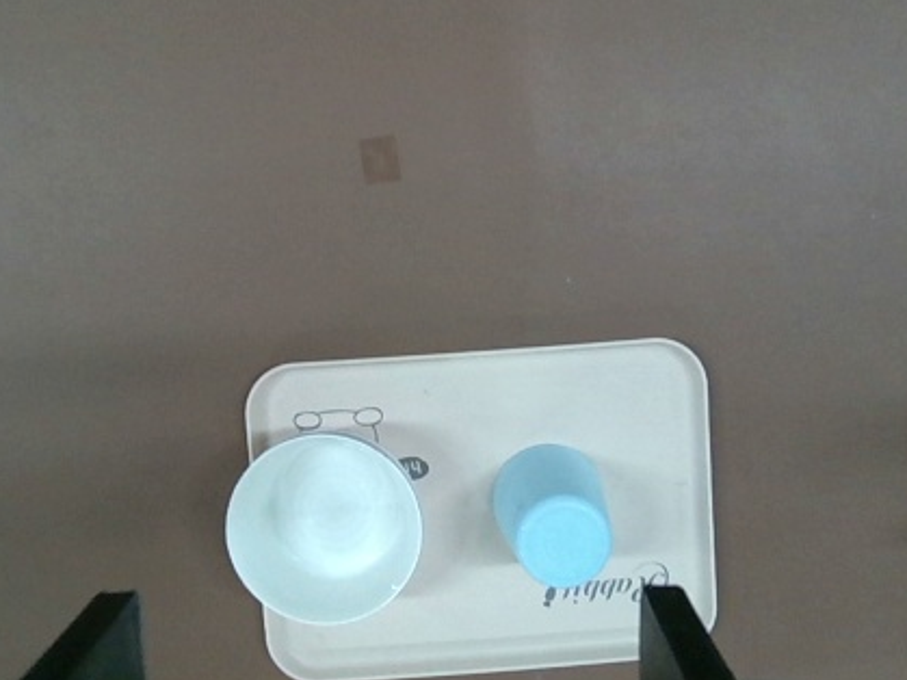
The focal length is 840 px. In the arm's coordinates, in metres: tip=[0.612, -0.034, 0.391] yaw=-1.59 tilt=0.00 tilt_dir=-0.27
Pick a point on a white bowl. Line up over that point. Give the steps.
White bowl: pixel (321, 529)
Spot straight below the gripper: (433, 330)
Error right in the image: about -0.076 m
Error up in the image: about -0.128 m
Image right, in the arm's axes = (cos(yaw), sin(yaw)) = (cos(-1.59), sin(-1.59)) = (-0.019, -1.000)
Image up, in the arm's axes = (-sin(yaw), cos(yaw)) = (1.000, -0.019)
Move = error right * image right + error up * image up = -0.076 * (-0.019, -1.000) + (-0.128) * (1.000, -0.019) = (-0.127, 0.078) m
New position = tip + move = (0.612, -0.034) + (-0.127, 0.078) = (0.485, 0.044) m
Length of the move = sqrt((-0.127)^2 + 0.078^2) = 0.149 m
Lined up before moving (within 0.02 m)? 0.149 >= 0.02, so no
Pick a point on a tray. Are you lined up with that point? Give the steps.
Tray: pixel (659, 384)
Spot straight below the gripper: (433, 330)
Error right in the image: about 0.151 m
Error up in the image: about -0.039 m
Image right, in the arm's axes = (cos(yaw), sin(yaw)) = (cos(-1.59), sin(-1.59)) = (-0.019, -1.000)
Image up, in the arm's axes = (-sin(yaw), cos(yaw)) = (1.000, -0.019)
Move = error right * image right + error up * image up = 0.151 * (-0.019, -1.000) + (-0.039) * (1.000, -0.019) = (-0.042, -0.150) m
New position = tip + move = (0.612, -0.034) + (-0.042, -0.150) = (0.570, -0.184) m
Length of the move = sqrt((-0.042)^2 + (-0.150)^2) = 0.156 m
Lined up (within 0.02 m)? 0.156 >= 0.02, so no
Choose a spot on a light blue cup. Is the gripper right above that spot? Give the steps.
Light blue cup: pixel (550, 512)
Spot straight below the gripper: (433, 330)
Error right in the image: about 0.068 m
Error up in the image: about -0.095 m
Image right, in the arm's axes = (cos(yaw), sin(yaw)) = (cos(-1.59), sin(-1.59)) = (-0.019, -1.000)
Image up, in the arm's axes = (-sin(yaw), cos(yaw)) = (1.000, -0.019)
Move = error right * image right + error up * image up = 0.068 * (-0.019, -1.000) + (-0.095) * (1.000, -0.019) = (-0.096, -0.066) m
New position = tip + move = (0.612, -0.034) + (-0.096, -0.066) = (0.516, -0.100) m
Length of the move = sqrt((-0.096)^2 + (-0.066)^2) = 0.116 m
Lined up (within 0.02 m)? 0.116 >= 0.02, so no
